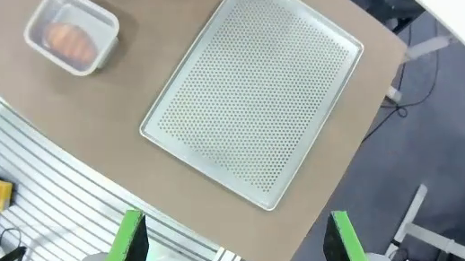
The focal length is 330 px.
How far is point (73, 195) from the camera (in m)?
0.732
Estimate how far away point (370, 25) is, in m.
0.669
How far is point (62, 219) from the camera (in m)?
0.727
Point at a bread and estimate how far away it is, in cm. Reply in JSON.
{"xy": [67, 40], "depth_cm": 56.1}
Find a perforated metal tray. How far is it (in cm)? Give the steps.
Position in the image: (241, 110)
Endpoints: (189, 48), (319, 129)
Size in pixels = sqrt((319 - 189)^2 + (129 - 48)^2) = 153 px
Real size ≈ 30.8 cm
Depth = focal length * real size / size in pixels = 330 * 30.8 / 153 = 66.4 cm
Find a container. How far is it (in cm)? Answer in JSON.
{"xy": [61, 5], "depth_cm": 59.0}
